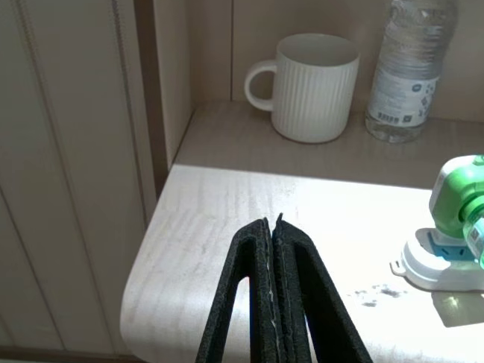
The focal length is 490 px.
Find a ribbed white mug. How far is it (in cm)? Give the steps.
Position in the image: (311, 119)
Edge pixels: (288, 137), (309, 34)
Size in the image = √((309 − 288)² + (137 − 34)²) = 105 px
True size ≈ 12.0 cm
Distance = focal length × true size / size in the image = 490 × 12.0 / 105 = 56.0 cm
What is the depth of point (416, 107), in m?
0.553
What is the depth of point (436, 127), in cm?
61.0
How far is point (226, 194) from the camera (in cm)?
52.3
